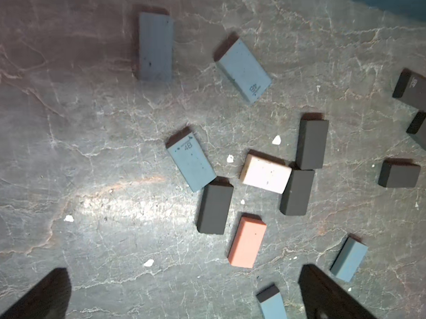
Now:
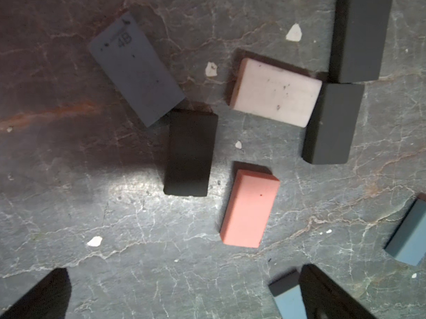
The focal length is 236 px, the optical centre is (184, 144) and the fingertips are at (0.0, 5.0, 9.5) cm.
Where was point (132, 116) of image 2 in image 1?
[183, 184]
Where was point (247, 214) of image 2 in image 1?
[246, 246]
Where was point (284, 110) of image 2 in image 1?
[270, 184]
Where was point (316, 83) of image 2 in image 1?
[288, 169]
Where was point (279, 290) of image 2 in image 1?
[264, 298]
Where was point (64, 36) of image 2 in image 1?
[151, 140]
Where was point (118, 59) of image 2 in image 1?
[183, 155]
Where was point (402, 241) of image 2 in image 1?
[340, 265]
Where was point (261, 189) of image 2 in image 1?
[256, 230]
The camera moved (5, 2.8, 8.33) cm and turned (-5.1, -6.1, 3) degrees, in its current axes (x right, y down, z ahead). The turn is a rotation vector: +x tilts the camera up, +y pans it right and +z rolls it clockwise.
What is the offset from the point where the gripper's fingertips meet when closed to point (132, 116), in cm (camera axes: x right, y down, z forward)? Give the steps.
Match in image 1: (183, 184)
Lens distortion: small
With the camera's turn undone = (183, 184) rotated by (5.1, 6.1, -3) degrees = (210, 162)
Disparity in x = 210 - 132 = 78 px
Pixels from centre = 210 - 184 = 26 px
Depth = (focal length · move right - pixels from centre · move ahead) / disparity = (236 · 5 - 26 · 8.33) / 78 = (1180 - 216.58) / 78 = 963.42 / 78 = 12.4 cm
Right of the camera = (x - centre x) · depth / focal length = (132 - 184) · 12.4 / 236 = -2.7 cm
Down from the camera = (y - centre y) · depth / focal length = (116 - 144) · 12.4 / 236 = -1.5 cm
From the fingertips = (right, down, depth) - fingertips = (-2.7, -1.5, 12.4) - (0.0, 5.0, 9.5) = (-2.7, -6.5, 2.9) cm
If I closed now, would that point be between the fingertips? no
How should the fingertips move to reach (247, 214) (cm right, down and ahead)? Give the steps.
Match in image 1: (246, 246)
Lens distortion: small
With the camera's turn undone = (246, 246) rotated by (5.1, 6.1, -3) degrees = (276, 221)
Disparity in x = 276 - 247 = 29 px
Pixels from centre = 276 - 184 = 92 px
Depth = (focal length · move right - pixels from centre · move ahead) / disparity = (236 · 5 - 92 · 8.33) / 29 = (1180 - 766.36) / 29 = 413.64 / 29 = 14.3 cm
Right of the camera ≈ 3.8 cm
Down from the camera ≈ 4.0 cm
From the fingertips = (right, down, depth) - fingertips = (3.8, 4.0, 14.3) - (0.0, 5.0, 9.5) = (3.8, -1.0, 4.8) cm
If I closed now, would that point be between the fingertips? no
